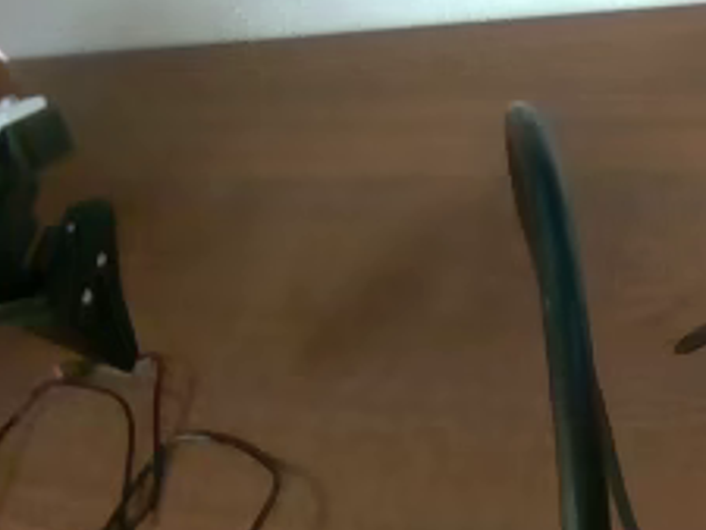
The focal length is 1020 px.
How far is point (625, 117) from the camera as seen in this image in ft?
2.023

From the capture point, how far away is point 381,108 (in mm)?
744

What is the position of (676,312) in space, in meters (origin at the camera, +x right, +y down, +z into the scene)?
(0.166, 0.025, 0.506)

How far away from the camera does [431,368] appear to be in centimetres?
56.7

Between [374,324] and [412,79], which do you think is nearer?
[374,324]

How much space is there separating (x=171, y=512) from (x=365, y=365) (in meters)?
0.130

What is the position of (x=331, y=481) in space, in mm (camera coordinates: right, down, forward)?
(-9, 113, 554)

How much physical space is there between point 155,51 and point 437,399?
1.738ft

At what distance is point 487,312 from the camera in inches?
22.51

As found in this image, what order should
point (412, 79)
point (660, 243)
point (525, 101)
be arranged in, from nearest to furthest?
point (660, 243), point (525, 101), point (412, 79)

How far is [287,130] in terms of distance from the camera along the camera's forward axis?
78.2 cm

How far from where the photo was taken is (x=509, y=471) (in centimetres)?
49.9

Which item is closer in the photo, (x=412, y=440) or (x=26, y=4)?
(x=412, y=440)

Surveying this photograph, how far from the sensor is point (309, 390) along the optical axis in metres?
0.604

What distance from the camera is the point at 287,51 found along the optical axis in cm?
85.6

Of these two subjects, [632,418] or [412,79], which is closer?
[632,418]

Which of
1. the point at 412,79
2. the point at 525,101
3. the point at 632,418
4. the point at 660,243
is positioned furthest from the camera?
the point at 412,79

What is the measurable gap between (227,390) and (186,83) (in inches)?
13.71

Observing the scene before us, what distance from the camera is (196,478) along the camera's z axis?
60.3cm

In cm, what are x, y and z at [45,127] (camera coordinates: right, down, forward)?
(-13.7, -6.4, 51.6)

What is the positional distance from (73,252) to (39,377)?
0.972 ft

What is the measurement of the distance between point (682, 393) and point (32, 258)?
293 mm

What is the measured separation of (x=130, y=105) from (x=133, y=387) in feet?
1.049
